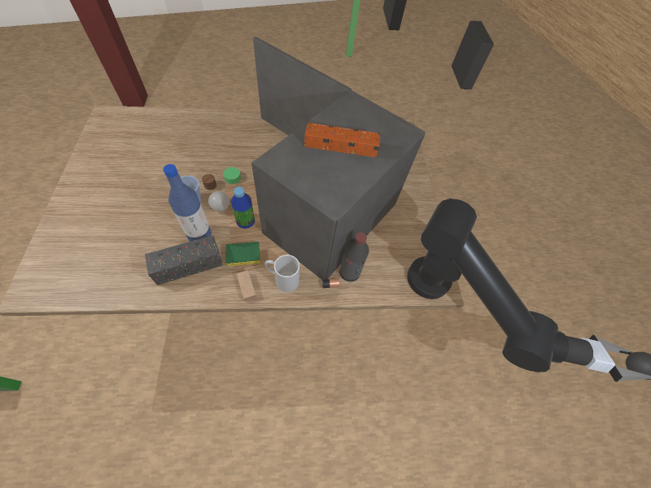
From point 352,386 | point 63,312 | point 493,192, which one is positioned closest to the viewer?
point 63,312

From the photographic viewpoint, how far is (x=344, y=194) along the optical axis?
79.4 centimetres

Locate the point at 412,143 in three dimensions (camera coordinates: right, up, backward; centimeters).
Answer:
(23.7, 27.3, -90.5)

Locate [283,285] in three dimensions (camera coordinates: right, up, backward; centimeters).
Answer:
(-12.1, -12.1, -96.3)

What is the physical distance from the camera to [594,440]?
1442 millimetres

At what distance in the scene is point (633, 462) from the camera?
4.626ft

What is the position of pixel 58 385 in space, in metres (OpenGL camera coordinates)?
(-1.112, -0.587, -1.386)

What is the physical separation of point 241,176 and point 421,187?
0.670 metres

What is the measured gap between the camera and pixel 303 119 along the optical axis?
1.216 meters

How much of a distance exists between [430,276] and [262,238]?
53.7 centimetres

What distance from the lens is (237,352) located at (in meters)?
1.509

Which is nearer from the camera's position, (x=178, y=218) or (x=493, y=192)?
(x=178, y=218)

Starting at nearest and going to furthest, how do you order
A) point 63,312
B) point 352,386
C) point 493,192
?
point 63,312
point 352,386
point 493,192

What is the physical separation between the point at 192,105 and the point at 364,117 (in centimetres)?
184.1

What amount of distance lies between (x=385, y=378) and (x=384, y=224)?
762 mm

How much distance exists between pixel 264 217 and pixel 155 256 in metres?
0.327

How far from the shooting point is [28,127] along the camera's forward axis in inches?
82.91

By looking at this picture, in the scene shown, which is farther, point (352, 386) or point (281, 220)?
point (352, 386)

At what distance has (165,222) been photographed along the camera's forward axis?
1.091 meters

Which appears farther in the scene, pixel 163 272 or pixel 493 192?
pixel 493 192

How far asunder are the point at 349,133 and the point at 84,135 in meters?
1.063

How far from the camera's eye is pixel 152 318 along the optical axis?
1.557 m

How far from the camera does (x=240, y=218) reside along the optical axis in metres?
1.054
